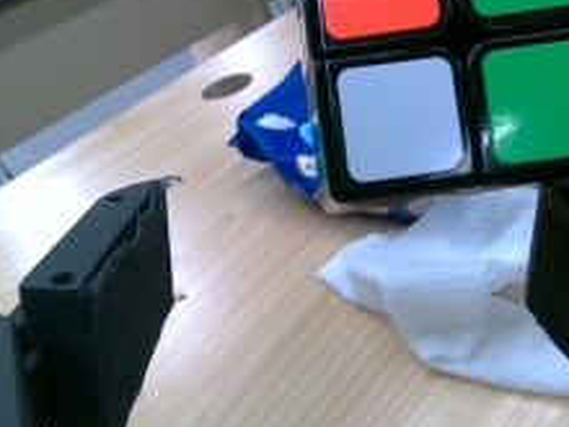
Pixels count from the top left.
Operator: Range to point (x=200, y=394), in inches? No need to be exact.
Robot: Approximately 9 inches.
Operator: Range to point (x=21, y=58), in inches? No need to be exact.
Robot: Approximately 58 inches.
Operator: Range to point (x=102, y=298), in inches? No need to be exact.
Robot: Approximately 3 inches.
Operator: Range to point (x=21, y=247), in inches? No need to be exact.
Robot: Approximately 15 inches.
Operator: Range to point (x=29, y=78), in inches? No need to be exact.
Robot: Approximately 59 inches.
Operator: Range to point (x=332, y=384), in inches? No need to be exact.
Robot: Approximately 9 inches.
